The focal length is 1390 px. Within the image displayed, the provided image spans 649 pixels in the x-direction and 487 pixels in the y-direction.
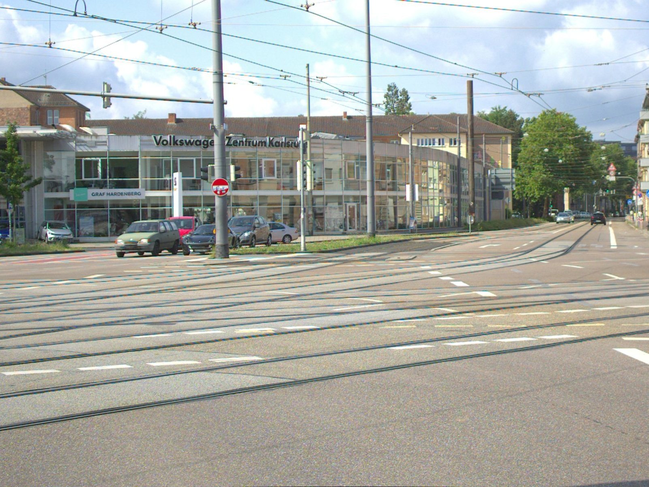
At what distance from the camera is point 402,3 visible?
26.3 m

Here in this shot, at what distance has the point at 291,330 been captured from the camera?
61.7ft

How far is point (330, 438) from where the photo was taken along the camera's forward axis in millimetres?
9705

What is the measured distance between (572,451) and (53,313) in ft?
47.4

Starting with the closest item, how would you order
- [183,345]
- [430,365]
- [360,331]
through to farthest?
[430,365]
[183,345]
[360,331]

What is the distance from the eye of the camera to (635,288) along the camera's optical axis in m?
27.8

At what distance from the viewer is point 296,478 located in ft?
27.3

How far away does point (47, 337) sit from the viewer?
17.9m

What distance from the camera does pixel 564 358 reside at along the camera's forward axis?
48.2ft

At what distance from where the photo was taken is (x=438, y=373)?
1334 cm

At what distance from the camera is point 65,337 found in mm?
17937

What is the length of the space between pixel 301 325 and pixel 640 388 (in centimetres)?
773

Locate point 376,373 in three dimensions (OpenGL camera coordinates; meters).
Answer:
(0.50, -1.25, -13.36)

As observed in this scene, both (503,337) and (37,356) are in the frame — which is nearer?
(37,356)

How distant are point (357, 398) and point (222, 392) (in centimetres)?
120

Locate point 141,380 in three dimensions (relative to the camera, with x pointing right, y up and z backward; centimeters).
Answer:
(-173, -129, -1318)

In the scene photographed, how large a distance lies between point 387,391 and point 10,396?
3260mm

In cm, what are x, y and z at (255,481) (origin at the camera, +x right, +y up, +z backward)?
(-41, -140, -825)

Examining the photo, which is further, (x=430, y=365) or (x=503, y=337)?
(x=503, y=337)

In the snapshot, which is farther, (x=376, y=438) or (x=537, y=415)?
(x=537, y=415)

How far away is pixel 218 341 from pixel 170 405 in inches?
234

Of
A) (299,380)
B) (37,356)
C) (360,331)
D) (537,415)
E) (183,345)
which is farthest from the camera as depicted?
(360,331)

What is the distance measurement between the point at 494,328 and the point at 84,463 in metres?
10.5
